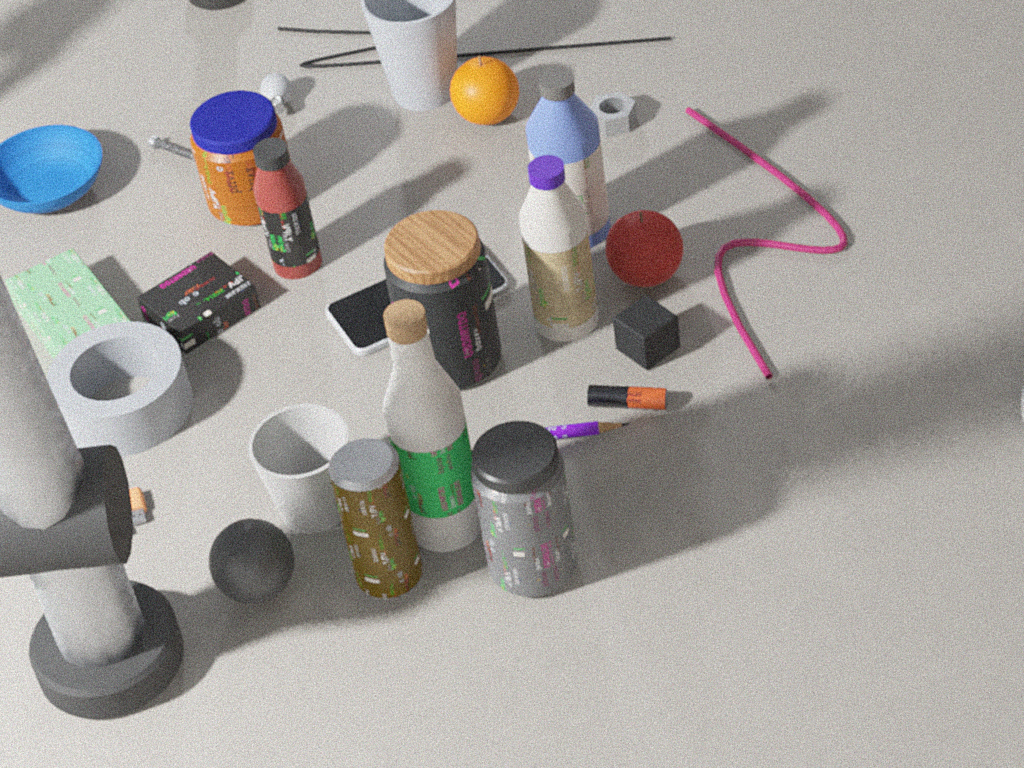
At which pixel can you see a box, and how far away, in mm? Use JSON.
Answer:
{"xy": [62, 300], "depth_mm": 2013}

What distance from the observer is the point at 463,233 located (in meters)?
1.856

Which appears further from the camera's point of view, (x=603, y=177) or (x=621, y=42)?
(x=621, y=42)

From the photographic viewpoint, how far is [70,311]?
2001 millimetres

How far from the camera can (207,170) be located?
206.5 centimetres

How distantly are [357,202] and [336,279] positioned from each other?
4.12 inches

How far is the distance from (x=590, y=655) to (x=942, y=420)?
359 mm

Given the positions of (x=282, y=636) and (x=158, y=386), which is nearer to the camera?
(x=282, y=636)

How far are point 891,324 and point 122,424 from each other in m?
0.647

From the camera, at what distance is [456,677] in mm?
1711

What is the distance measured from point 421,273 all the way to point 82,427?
0.318 m

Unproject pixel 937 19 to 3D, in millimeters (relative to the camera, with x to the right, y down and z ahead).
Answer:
(411, -352, 2207)

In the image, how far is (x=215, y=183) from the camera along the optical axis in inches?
81.56

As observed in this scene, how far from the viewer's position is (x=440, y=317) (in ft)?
6.098

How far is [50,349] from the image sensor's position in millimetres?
2000

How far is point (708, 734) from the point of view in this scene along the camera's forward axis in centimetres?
164.8

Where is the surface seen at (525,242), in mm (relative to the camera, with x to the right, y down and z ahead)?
(11, -117, 1891)

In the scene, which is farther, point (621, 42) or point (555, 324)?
point (621, 42)
